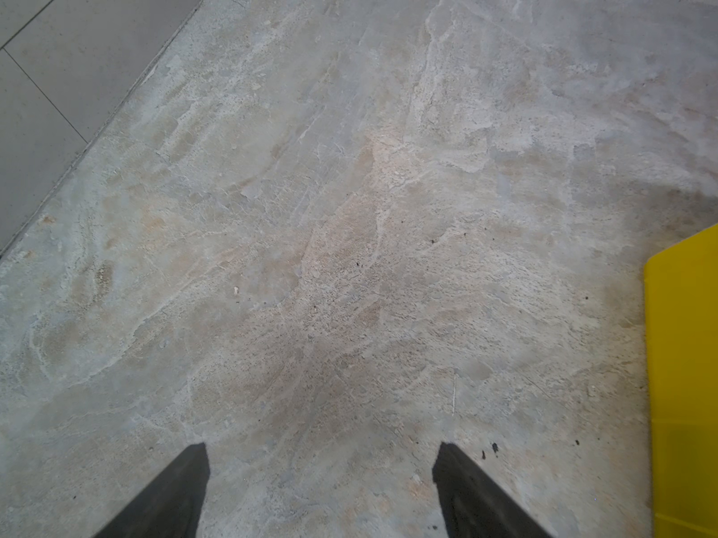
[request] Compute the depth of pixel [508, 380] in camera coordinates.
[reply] The camera is 7.7 inches from pixel [508, 380].
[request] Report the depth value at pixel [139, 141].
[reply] Maybe 9.3 inches.
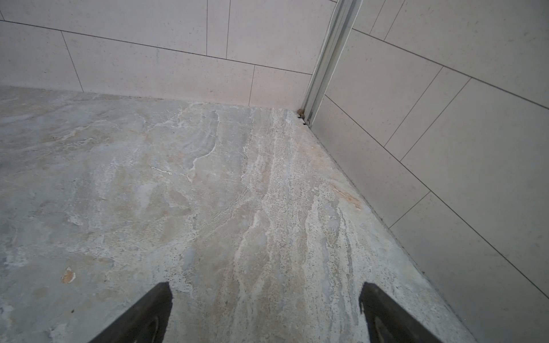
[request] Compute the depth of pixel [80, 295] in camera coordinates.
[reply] The camera is 5.6 inches from pixel [80, 295].
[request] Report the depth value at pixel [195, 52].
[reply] Maybe 14.1 inches.
